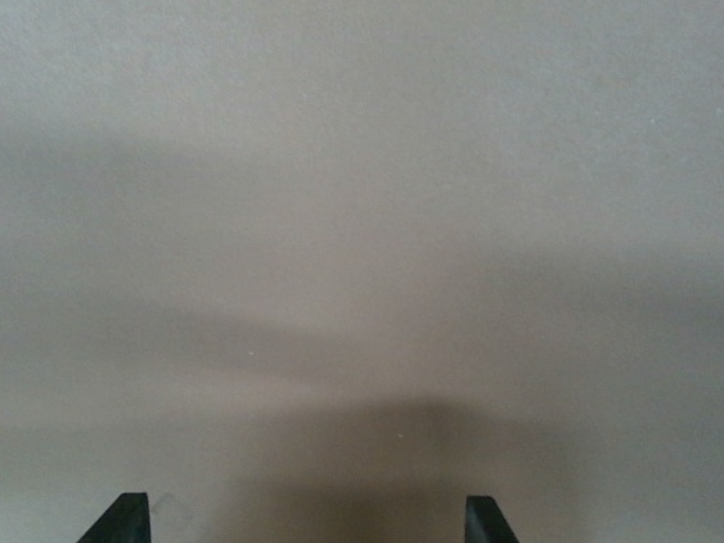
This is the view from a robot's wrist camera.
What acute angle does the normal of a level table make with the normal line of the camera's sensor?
14 deg.
